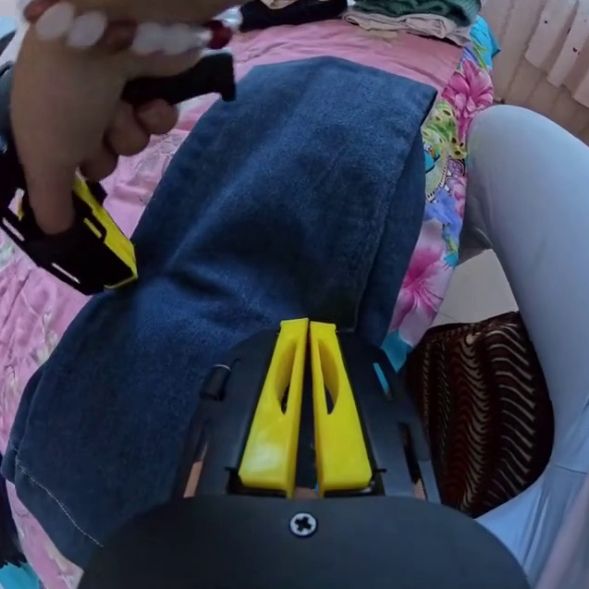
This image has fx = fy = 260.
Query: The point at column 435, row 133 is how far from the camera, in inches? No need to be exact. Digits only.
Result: 13
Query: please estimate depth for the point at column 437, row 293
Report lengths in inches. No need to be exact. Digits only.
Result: 12
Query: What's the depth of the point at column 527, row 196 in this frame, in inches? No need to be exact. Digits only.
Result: 10
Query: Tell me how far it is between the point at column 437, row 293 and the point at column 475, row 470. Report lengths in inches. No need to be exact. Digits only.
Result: 11
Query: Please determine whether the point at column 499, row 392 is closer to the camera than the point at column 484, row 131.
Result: yes
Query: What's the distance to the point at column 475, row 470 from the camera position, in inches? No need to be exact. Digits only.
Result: 11
